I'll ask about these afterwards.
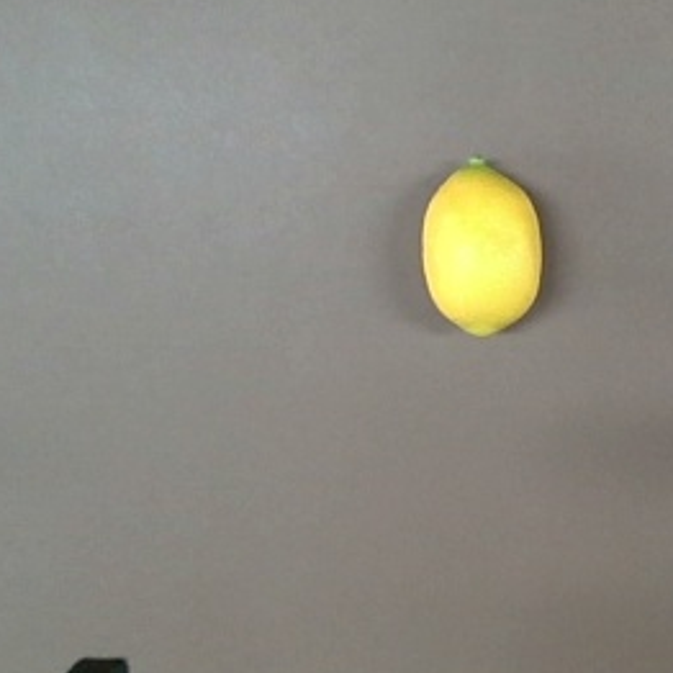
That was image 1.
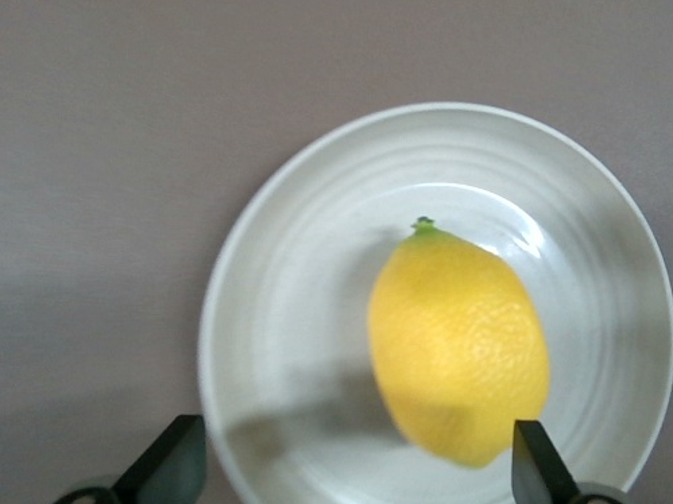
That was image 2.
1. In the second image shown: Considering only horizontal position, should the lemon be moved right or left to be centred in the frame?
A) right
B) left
B
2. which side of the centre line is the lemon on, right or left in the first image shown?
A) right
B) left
A
